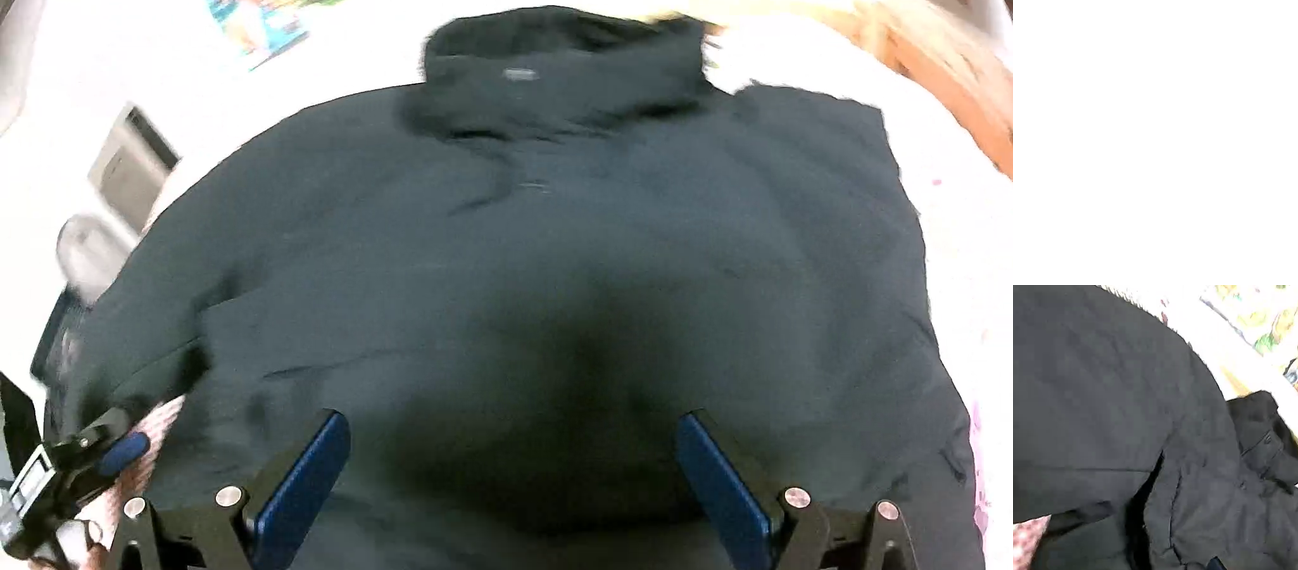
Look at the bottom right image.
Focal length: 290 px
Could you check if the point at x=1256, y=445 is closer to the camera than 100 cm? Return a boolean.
true
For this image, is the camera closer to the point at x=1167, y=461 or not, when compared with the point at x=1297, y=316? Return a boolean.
true
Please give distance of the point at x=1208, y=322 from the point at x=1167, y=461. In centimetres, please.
62.9 cm
